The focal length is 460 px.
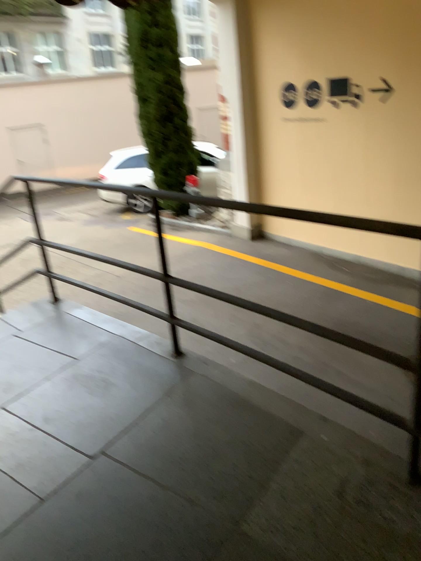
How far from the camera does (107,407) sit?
2227 mm

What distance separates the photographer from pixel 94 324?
3062 mm

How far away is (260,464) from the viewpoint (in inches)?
71.1

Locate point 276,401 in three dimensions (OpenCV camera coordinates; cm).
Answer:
(32, 60, 220)

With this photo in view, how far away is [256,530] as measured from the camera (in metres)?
1.54

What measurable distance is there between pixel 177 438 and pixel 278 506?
21.2 inches

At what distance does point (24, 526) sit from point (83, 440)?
43 cm

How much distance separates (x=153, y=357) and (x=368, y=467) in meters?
1.28

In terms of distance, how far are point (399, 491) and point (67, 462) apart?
1.28 meters

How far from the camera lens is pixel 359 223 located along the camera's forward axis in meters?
1.46

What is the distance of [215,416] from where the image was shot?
2.10 meters

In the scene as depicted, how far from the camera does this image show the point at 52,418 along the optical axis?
2188 mm

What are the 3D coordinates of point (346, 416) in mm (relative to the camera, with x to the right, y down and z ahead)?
(928, 963, 3145)

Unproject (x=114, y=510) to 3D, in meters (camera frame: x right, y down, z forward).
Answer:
(-0.34, 0.85, 1.67)

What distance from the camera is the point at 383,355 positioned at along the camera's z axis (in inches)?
59.0

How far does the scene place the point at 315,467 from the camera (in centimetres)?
176

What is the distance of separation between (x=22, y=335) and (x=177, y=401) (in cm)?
133
